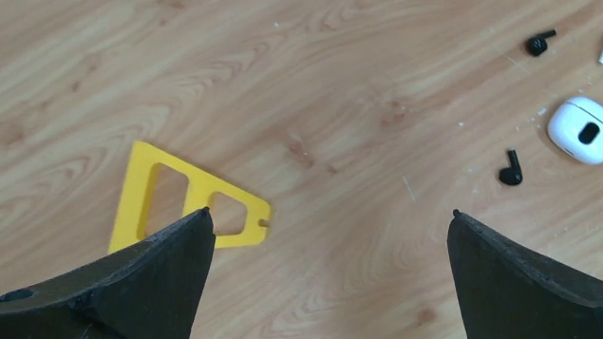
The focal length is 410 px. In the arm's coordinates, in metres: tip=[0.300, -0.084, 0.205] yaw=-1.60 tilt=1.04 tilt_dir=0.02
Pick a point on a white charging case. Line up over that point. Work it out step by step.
White charging case: at (585, 128)
Going straight down, the gripper lands at: (346, 225)
Gap right in the picture ≈ 0.190 m
Gap up in the picture ≈ 0.078 m
Picture right, in the arm's axes = (cos(yaw), sin(yaw)) = (cos(-1.60), sin(-1.60)) = (-0.029, -1.000)
Picture up, in the arm's axes = (-sin(yaw), cos(yaw)) = (1.000, -0.029)
Move = gap right · picture right + gap up · picture up = 0.190 · (-0.029, -1.000) + 0.078 · (1.000, -0.029) = (0.072, -0.192) m
New position = tip + move = (0.300, -0.084) + (0.072, -0.192) = (0.372, -0.276) m
Length of the move = √(0.072² + (-0.192)²) = 0.205 m
Lined up to begin with (within 0.02 m)? 0.205 ≥ 0.02, so no
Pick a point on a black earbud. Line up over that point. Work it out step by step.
Black earbud: at (509, 173)
Going straight down, the gripper lands at: (346, 225)
Gap right in the picture ≈ 0.134 m
Gap up in the picture ≈ 0.044 m
Picture right, in the arm's axes = (cos(yaw), sin(yaw)) = (cos(-1.60), sin(-1.60)) = (-0.029, -1.000)
Picture up, in the arm's axes = (-sin(yaw), cos(yaw)) = (1.000, -0.029)
Move = gap right · picture right + gap up · picture up = 0.134 · (-0.029, -1.000) + 0.044 · (1.000, -0.029) = (0.040, -0.135) m
New position = tip + move = (0.300, -0.084) + (0.040, -0.135) = (0.340, -0.219) m
Length of the move = √(0.040² + (-0.135)²) = 0.141 m
Lined up to begin with (within 0.02 m)? 0.141 ≥ 0.02, so no
